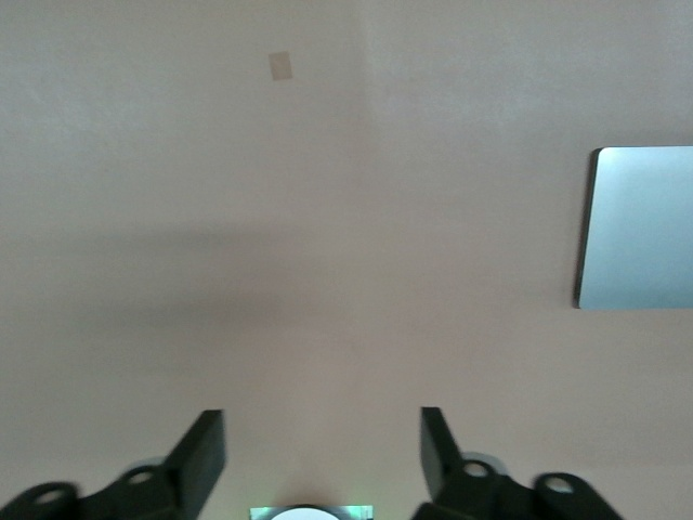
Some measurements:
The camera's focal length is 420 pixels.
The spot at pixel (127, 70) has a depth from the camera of 0.483 m.
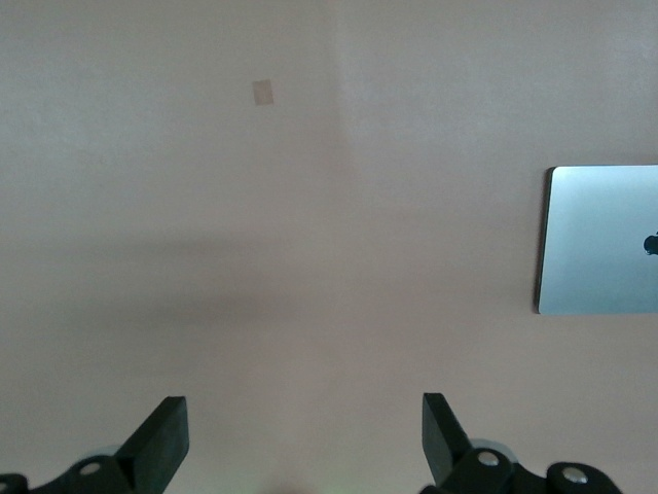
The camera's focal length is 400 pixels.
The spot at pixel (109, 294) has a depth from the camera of 0.560 m.
